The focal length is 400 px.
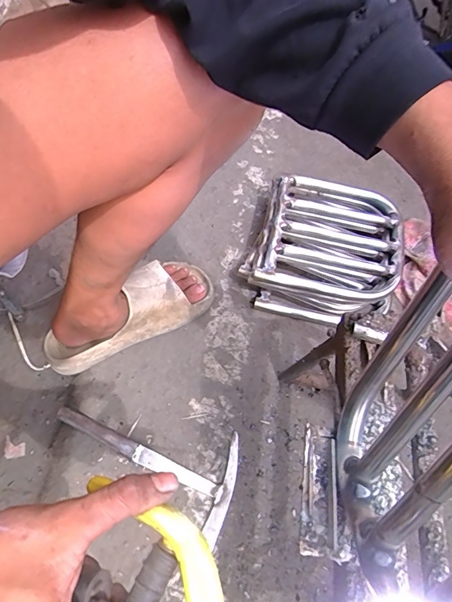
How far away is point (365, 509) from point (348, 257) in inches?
18.99

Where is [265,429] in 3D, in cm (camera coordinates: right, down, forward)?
(6.1, 20.1, 61.8)

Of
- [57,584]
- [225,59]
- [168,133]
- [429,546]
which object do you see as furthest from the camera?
[429,546]

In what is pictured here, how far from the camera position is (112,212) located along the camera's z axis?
15.18 inches

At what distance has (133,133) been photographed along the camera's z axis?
0.973 feet

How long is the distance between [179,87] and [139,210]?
0.128 meters

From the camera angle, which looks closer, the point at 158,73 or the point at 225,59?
the point at 225,59

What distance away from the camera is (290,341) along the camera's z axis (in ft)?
2.270

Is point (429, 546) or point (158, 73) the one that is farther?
point (429, 546)

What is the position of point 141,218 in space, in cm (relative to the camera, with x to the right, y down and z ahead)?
(-8.3, -8.0, 38.5)

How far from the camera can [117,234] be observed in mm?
408

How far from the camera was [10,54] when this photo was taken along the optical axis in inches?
11.09

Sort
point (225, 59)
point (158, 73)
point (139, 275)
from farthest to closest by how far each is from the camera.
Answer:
point (139, 275)
point (158, 73)
point (225, 59)

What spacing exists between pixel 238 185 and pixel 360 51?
682 mm

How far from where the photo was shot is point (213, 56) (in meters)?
0.239

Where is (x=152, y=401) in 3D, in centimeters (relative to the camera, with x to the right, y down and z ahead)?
(-11.7, 16.1, 63.5)

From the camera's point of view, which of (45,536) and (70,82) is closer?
(45,536)

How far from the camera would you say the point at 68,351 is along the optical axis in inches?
26.15

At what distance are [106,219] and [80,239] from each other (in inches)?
2.98

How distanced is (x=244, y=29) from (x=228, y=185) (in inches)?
25.61

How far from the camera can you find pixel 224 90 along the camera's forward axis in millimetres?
275

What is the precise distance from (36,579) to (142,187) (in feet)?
0.965

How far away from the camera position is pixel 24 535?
0.208m
